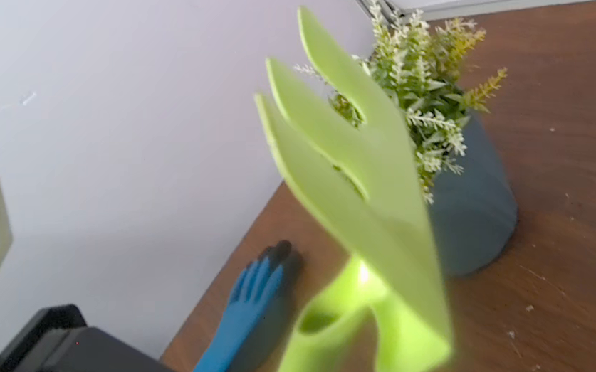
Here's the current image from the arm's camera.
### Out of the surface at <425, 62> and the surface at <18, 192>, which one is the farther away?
The surface at <18, 192>

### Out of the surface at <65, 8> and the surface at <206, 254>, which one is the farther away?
The surface at <206, 254>

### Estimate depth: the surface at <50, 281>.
65 centimetres

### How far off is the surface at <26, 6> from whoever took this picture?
57 centimetres

